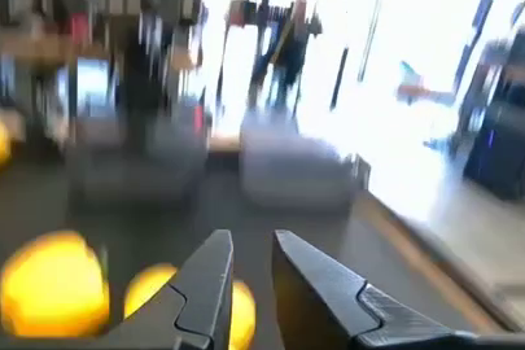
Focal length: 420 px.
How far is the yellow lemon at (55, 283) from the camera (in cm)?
32.4
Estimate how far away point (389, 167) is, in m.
3.225
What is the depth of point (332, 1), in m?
4.487
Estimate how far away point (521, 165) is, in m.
2.736
